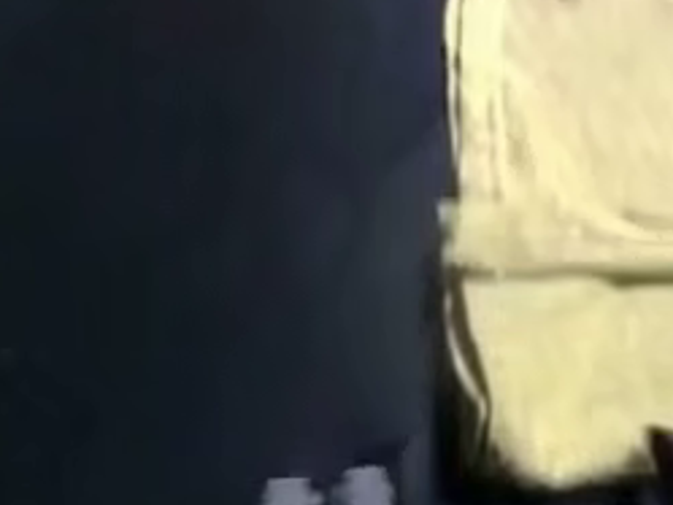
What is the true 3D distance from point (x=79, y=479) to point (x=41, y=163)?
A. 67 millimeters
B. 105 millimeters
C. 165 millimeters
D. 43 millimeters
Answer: C.
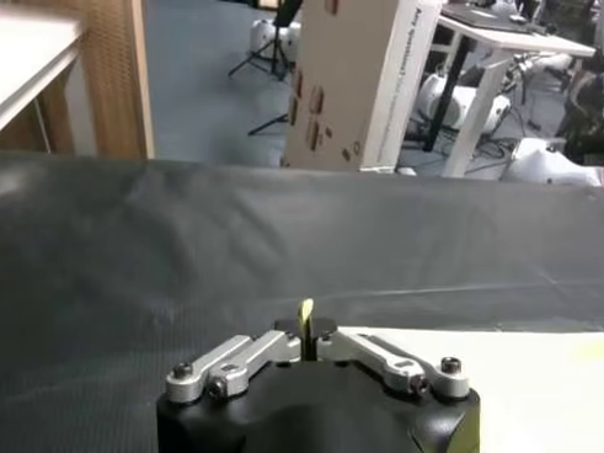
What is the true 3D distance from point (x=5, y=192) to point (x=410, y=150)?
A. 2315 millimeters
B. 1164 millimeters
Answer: A.
